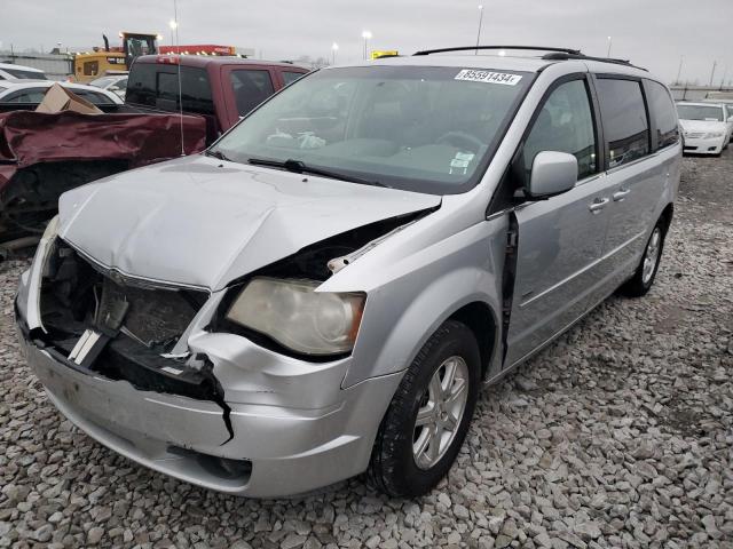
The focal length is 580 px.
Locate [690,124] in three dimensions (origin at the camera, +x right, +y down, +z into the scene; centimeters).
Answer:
(821, -382, 1484)

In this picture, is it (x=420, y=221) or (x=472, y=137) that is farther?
(x=472, y=137)

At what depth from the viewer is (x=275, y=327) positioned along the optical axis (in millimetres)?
1881

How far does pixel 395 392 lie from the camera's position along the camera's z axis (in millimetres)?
2059

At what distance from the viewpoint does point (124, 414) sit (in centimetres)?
194

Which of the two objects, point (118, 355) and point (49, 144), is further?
point (49, 144)

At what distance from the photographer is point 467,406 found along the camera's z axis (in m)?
2.55

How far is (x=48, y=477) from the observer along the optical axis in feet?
8.11

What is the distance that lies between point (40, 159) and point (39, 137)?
191 mm

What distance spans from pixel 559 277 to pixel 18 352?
3142 millimetres

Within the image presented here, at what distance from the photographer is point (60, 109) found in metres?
5.77

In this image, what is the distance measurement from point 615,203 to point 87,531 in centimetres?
318

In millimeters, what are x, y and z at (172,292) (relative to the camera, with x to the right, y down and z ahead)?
(-687, 63, 2068)

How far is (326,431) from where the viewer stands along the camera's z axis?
187cm

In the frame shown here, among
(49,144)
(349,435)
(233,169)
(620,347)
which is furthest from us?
(49,144)

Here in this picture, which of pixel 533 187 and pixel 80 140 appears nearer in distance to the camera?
pixel 533 187

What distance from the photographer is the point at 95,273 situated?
7.81 ft

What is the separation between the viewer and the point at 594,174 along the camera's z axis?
10.8ft

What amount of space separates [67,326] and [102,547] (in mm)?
827

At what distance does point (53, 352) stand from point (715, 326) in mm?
4467

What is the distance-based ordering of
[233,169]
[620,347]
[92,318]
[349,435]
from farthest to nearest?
[620,347], [233,169], [92,318], [349,435]

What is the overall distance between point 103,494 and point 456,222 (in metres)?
1.79

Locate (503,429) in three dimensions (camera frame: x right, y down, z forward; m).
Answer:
(0.70, 0.79, 2.97)
